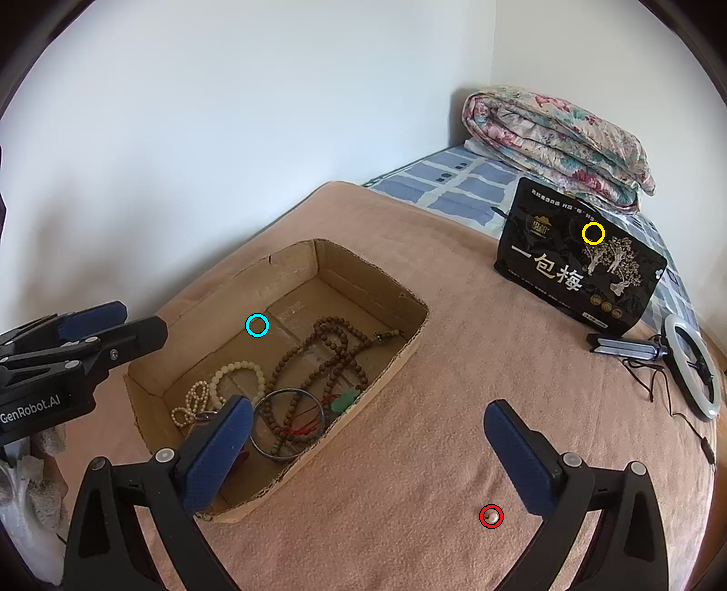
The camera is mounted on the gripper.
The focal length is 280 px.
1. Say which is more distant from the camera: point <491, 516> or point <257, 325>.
Point <257, 325> is the farther one.
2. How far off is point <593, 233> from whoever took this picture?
That's 9.8 in.
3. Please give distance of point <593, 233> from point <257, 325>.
Roughly 16.5 in in a straight line.
